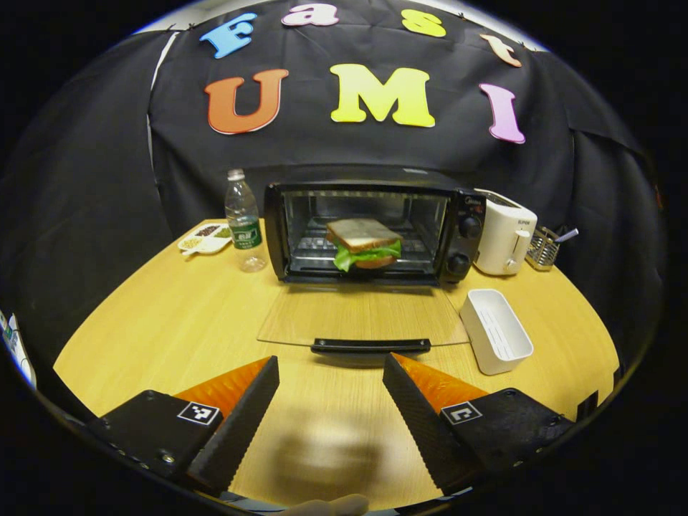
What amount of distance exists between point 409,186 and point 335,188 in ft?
0.331

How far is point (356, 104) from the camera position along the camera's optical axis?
1.867 ft

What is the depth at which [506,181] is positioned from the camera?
63.8cm

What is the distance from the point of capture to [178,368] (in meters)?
0.208

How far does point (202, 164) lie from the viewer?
2.027 feet

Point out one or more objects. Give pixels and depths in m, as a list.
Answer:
- lettuce-and-brown-bread sandwich [365,244]: 0.335 m

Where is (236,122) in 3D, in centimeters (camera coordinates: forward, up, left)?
(56.5, 50.8, 34.4)

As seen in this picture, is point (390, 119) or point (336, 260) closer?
point (336, 260)

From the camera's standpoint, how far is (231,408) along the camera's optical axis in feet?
0.237

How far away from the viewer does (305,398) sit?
204mm

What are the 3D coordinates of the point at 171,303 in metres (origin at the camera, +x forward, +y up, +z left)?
(0.315, -0.091, 0.306)

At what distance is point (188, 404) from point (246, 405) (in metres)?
0.028

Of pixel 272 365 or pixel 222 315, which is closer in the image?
pixel 272 365

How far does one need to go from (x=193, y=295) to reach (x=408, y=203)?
49.8cm

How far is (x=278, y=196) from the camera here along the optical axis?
29.5cm

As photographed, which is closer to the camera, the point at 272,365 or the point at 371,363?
the point at 272,365

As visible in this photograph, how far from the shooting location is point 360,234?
36.3 cm

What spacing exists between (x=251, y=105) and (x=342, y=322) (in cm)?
76.6
